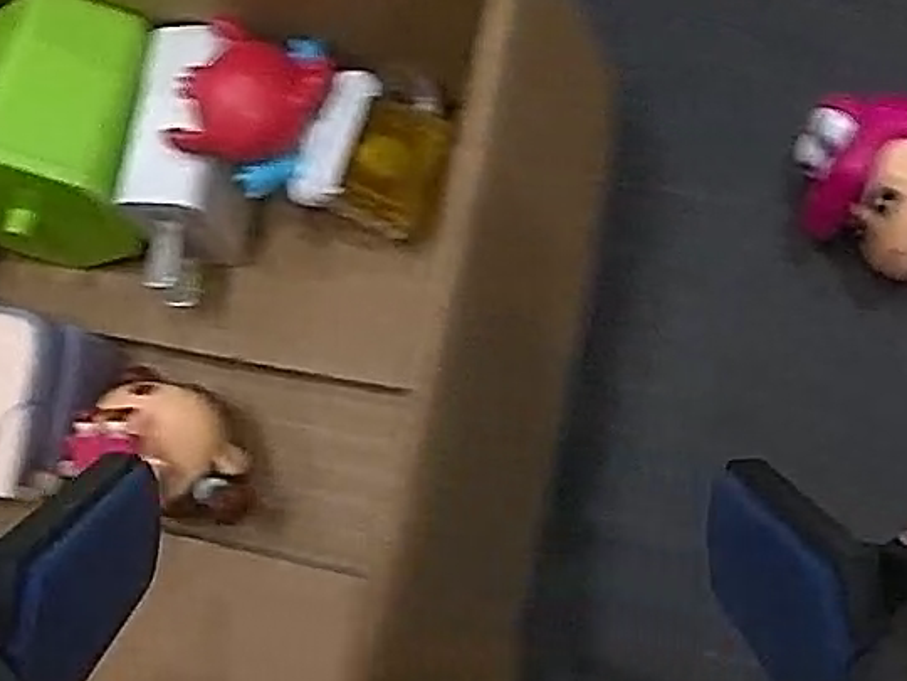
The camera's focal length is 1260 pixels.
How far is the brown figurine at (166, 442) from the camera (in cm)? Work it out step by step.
Actual size ≈ 4.1 cm
Endpoints: (83, 414), (253, 472)
Apparent size = √((253 − 83)² + (472 − 414)²) = 180 px
Distance from the camera = focal length × actual size ÷ apparent size = 1260 × 4.1 ÷ 180 = 28.7 cm
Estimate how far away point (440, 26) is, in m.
0.270
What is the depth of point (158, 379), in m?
0.303
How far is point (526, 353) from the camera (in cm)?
23.3
